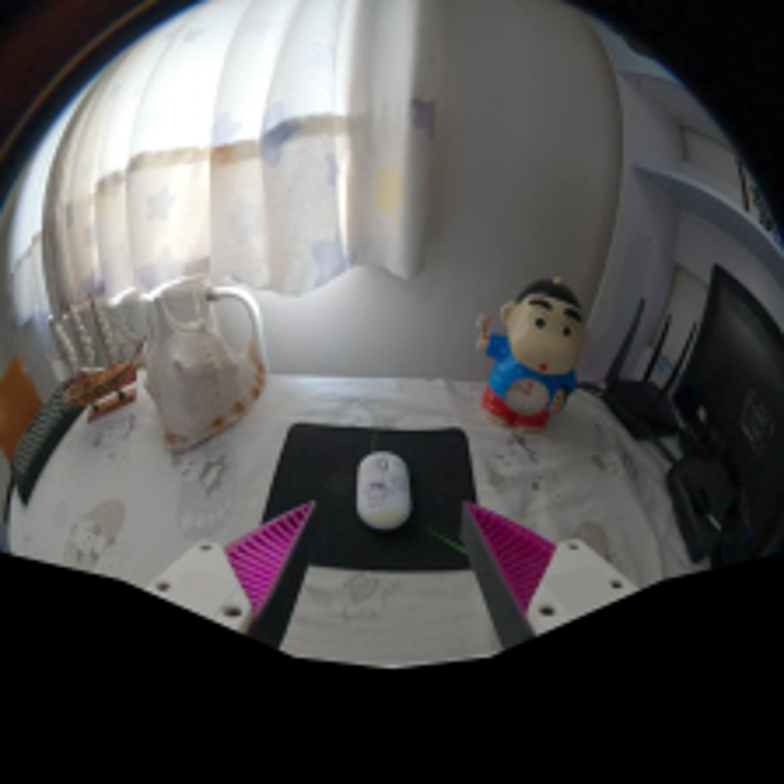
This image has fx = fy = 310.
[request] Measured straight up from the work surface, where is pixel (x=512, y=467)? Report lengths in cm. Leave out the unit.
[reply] 0.0
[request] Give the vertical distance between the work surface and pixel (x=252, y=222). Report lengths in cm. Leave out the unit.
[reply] 23.7
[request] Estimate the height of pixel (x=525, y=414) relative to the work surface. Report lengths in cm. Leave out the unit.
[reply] 3.0
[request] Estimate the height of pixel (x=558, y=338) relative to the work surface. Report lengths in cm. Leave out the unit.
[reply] 16.9
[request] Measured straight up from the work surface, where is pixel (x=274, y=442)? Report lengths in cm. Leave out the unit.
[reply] 0.0
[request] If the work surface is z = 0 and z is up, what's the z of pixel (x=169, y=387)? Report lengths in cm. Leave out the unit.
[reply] 9.5
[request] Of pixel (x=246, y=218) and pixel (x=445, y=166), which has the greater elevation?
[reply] pixel (x=445, y=166)
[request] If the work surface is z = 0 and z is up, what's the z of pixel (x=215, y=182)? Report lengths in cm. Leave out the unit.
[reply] 33.3
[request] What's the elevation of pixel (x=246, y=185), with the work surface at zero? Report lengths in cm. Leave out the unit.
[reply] 31.4
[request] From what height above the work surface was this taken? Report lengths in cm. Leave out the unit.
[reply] 31.8
